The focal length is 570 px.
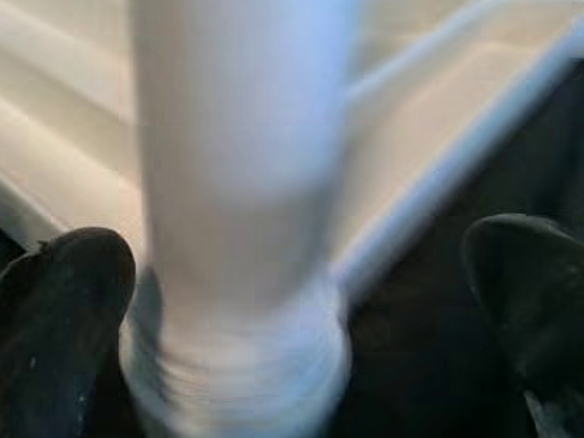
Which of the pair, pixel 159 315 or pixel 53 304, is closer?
pixel 53 304

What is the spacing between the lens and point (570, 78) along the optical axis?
0.300 m

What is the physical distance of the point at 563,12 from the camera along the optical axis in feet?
0.997

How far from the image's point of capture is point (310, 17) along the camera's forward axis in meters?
0.073

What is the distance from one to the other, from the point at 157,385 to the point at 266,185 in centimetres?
4.6

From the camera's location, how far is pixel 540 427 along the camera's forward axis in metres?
0.080

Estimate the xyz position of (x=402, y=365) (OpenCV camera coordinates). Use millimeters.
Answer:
(27, 35, 143)

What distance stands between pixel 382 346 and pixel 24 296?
10.0 centimetres

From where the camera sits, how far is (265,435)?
0.108m

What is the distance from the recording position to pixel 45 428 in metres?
0.066

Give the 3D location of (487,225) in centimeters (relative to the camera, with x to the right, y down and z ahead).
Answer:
(3.2, 0.1, 9.6)

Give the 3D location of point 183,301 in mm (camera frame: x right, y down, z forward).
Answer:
(-19, 14, 100)

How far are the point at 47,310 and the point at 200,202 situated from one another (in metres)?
0.028

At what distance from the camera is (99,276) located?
8.2cm

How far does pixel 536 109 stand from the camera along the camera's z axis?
10.63 inches

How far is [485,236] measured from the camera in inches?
3.71

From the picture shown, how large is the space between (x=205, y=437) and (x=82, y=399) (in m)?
0.033

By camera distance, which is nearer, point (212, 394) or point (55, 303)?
point (55, 303)
